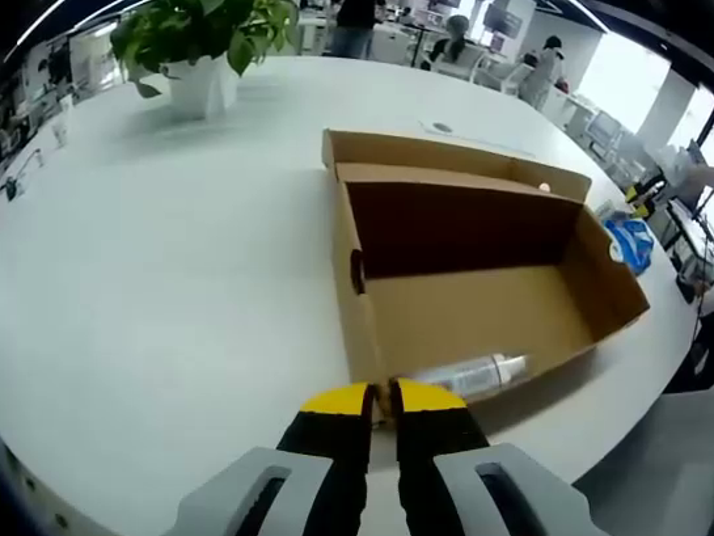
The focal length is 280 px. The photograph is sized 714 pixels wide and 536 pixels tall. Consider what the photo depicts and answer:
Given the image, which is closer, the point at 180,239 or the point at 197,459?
the point at 197,459

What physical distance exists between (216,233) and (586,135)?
16.885ft

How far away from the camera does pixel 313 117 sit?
1.432ft

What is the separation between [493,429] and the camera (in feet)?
0.576

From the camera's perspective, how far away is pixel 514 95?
244.2cm

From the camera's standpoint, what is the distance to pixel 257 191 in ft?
0.987

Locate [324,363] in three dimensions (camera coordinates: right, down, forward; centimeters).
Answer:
(-2.5, 7.2, 19.9)

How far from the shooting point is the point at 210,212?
27.2 centimetres

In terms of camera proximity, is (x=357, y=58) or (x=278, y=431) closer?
(x=278, y=431)

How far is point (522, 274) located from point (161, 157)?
20.87 inches

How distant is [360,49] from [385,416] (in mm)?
2963

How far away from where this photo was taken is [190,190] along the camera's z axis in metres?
0.291

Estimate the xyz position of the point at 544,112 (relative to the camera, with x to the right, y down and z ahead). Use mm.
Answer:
(2740, -2336, 2932)

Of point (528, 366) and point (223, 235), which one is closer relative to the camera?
point (528, 366)

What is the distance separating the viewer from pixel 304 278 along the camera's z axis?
0.791 ft

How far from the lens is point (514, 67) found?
2080mm

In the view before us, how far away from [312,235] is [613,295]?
1.117ft

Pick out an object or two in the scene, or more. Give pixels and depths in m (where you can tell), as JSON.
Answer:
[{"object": "table", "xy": [151, 275], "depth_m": 0.217}, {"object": "open cardboard shoe box", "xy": [478, 302], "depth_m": 0.247}, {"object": "blue pack", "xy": [632, 239]}, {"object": "potted plant", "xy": [203, 26]}, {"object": "clear bottle", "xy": [472, 374]}]
